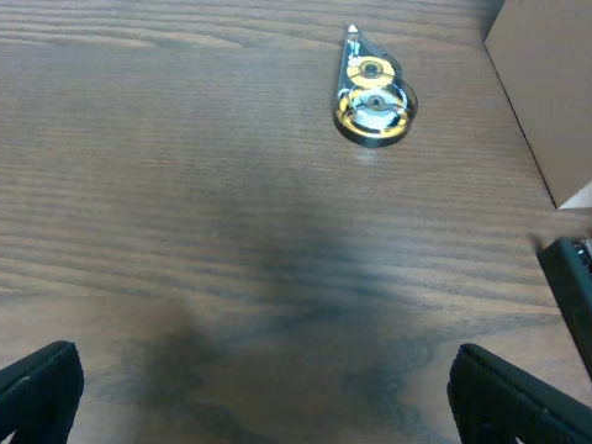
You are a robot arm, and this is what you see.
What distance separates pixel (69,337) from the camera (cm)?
17.3 centimetres.
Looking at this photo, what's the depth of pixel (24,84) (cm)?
24.7 centimetres.
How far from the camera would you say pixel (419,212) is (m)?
0.214 metres.
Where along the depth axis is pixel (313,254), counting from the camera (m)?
0.199 metres.
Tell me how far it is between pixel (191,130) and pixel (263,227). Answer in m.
0.079 metres.
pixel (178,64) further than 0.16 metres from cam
Yes.
